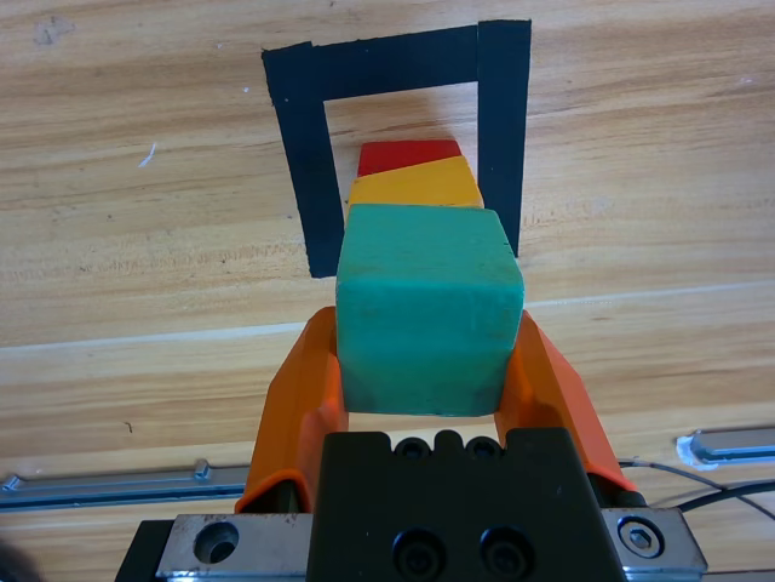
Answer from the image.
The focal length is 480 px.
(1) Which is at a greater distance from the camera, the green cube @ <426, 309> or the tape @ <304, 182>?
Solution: tape
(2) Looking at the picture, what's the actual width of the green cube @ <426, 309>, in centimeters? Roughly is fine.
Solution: 4
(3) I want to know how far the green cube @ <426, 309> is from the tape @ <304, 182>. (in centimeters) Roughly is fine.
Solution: 13
